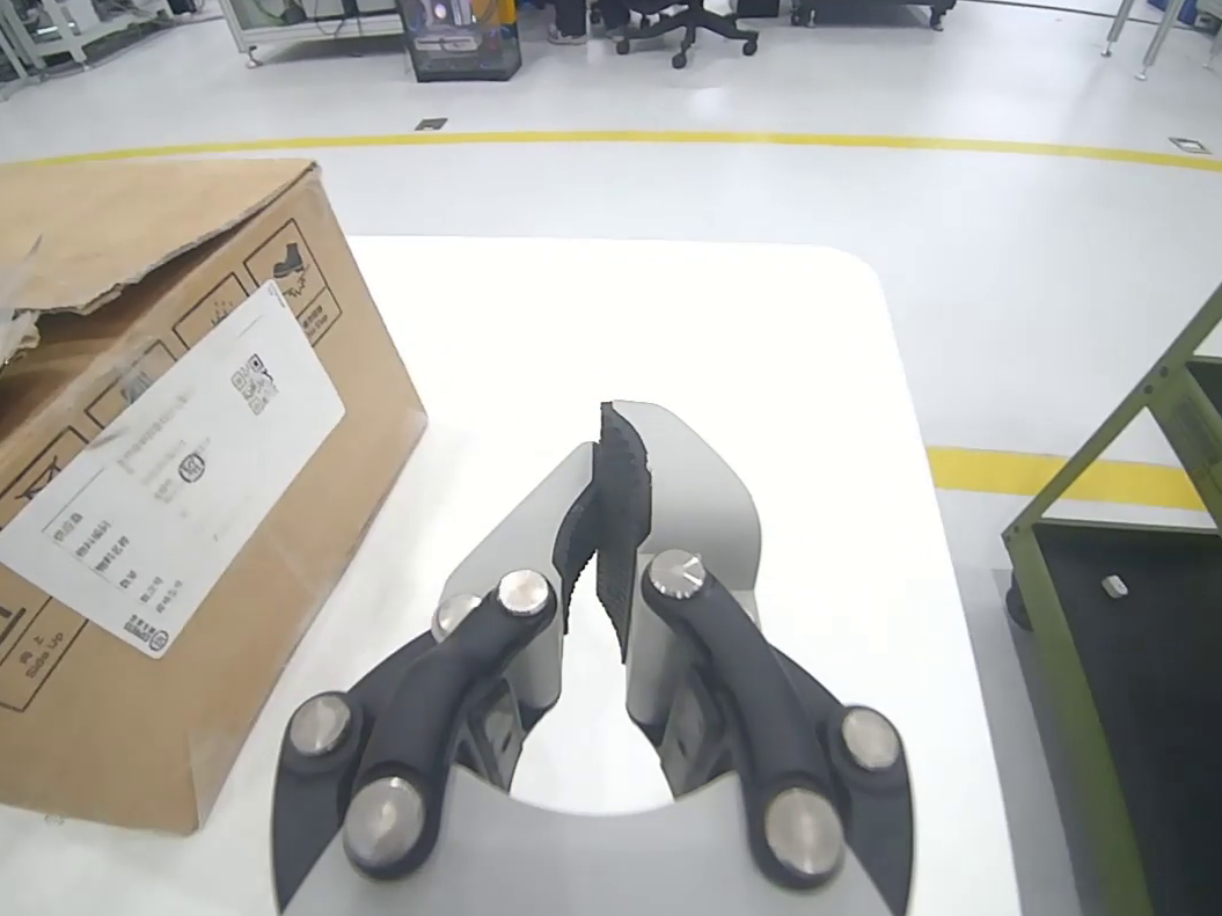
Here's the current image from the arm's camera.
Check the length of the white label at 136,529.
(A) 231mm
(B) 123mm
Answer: B
